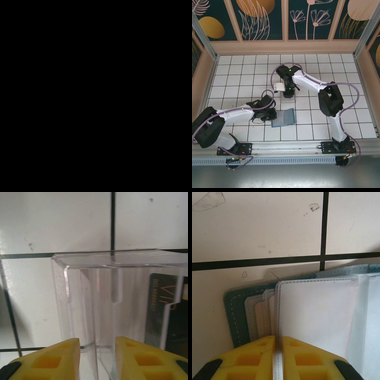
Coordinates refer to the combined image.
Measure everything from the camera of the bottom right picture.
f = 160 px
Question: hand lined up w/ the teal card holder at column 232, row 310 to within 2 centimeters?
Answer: nope

